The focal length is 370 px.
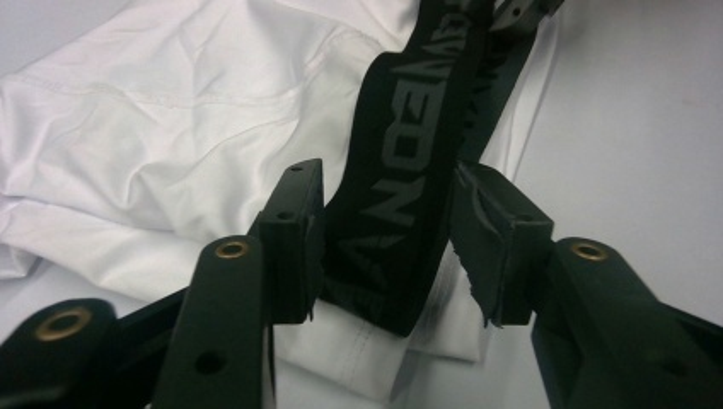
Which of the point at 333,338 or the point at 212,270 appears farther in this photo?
the point at 333,338

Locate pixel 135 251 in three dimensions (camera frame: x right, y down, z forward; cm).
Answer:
(-7.5, 1.6, 12.3)

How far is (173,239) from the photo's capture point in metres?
0.128

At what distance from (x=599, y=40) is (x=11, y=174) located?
0.855ft

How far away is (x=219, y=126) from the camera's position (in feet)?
0.510

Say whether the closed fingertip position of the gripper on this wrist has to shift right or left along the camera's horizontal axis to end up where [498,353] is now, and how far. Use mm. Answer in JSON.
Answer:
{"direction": "right", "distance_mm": 31}

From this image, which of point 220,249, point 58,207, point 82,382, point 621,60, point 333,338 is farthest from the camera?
point 621,60

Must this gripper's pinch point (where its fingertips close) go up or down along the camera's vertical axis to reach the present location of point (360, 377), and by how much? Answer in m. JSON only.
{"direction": "down", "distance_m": 0.050}

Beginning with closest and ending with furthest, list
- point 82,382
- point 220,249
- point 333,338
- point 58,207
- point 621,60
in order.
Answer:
1. point 82,382
2. point 220,249
3. point 333,338
4. point 58,207
5. point 621,60

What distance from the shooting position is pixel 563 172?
138 mm

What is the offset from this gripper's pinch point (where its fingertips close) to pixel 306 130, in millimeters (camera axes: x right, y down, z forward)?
(-32, -32, 39)

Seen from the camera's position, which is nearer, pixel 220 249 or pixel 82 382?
pixel 82 382

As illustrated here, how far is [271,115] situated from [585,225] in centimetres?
12.8

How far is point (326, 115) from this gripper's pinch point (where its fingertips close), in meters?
0.066

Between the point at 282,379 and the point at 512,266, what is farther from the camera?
the point at 282,379

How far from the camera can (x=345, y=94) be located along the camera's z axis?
164mm

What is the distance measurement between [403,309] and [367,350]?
20 millimetres

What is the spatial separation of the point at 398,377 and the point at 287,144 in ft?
0.303

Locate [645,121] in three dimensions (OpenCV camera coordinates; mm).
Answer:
(113, -33, 146)

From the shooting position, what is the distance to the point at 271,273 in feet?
0.250

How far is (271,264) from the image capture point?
0.252ft

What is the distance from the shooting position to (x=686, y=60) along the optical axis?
16.0 centimetres

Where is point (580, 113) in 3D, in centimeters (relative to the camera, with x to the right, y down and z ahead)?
(9.0, -3.8, 15.1)

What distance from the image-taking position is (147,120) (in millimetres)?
166

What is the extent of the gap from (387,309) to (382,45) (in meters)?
0.135

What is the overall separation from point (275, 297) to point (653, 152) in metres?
0.148

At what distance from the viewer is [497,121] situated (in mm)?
149
